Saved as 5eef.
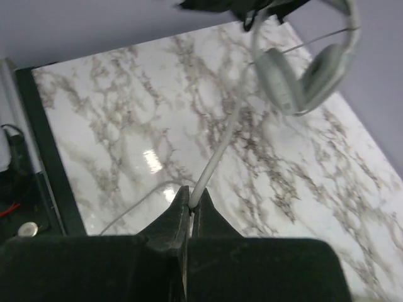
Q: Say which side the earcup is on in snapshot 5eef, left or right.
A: right
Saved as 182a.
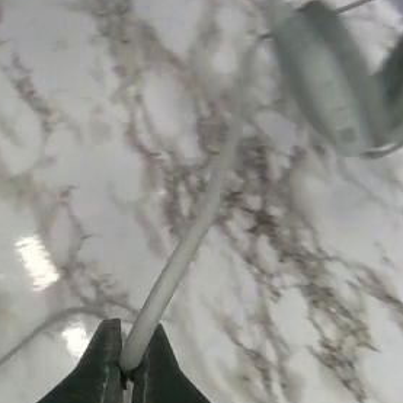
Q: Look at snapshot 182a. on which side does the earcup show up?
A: right
